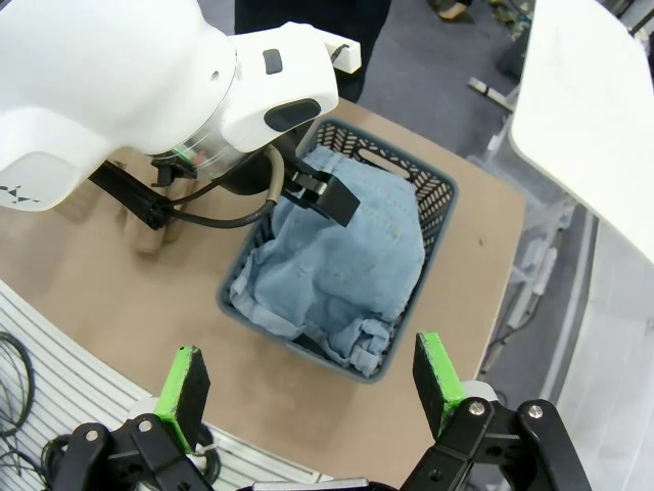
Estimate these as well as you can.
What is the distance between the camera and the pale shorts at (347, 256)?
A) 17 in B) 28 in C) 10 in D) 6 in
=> A)
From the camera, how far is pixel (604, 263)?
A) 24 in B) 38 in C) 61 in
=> C)
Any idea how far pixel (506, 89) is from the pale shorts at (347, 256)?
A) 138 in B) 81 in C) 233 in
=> B)
